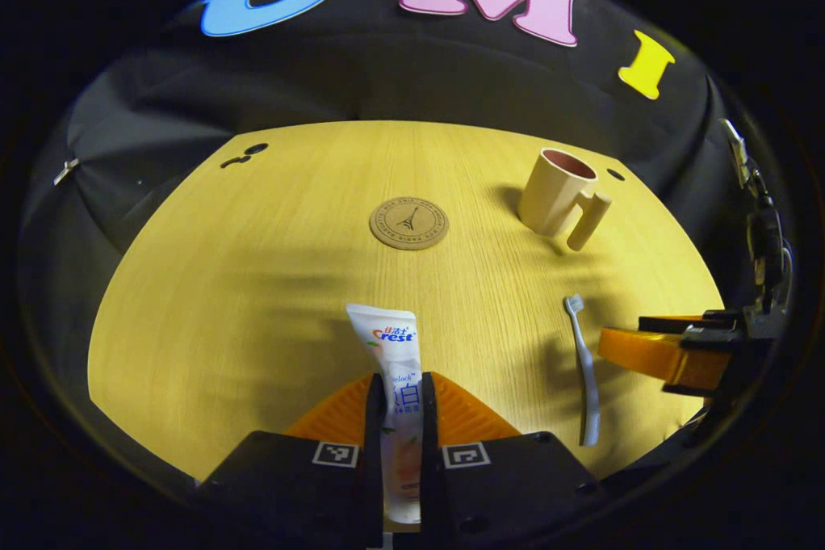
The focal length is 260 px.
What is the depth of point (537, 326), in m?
0.225
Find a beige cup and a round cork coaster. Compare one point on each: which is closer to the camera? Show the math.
Beige cup: at (564, 179), depth ≈ 22.0 cm
Round cork coaster: at (407, 220), depth ≈ 30.3 cm
Compare the depths: 22.0 < 30.3
Answer: beige cup
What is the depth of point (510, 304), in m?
0.240
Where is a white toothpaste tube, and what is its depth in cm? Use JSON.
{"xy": [385, 326], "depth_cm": 13.8}
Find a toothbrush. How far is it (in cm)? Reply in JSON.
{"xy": [575, 304], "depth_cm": 23.3}
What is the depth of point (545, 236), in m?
0.302
